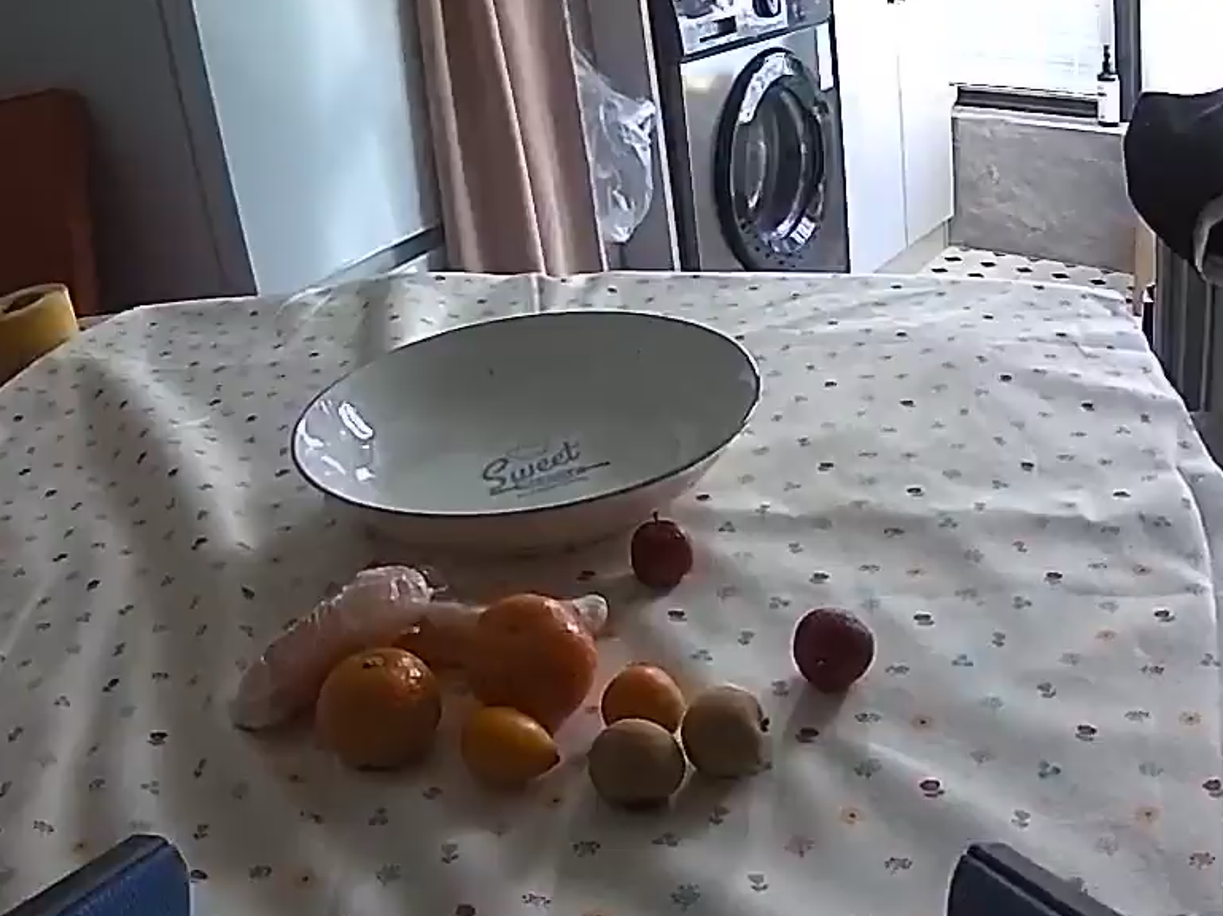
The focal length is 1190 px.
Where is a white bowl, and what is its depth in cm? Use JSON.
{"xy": [506, 438], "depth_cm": 55.3}
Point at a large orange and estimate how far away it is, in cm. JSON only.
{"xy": [531, 659], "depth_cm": 36.7}
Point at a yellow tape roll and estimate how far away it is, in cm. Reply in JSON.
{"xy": [19, 329], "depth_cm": 75.3}
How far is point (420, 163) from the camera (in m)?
1.453
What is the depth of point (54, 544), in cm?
54.0
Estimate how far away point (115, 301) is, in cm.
141.0
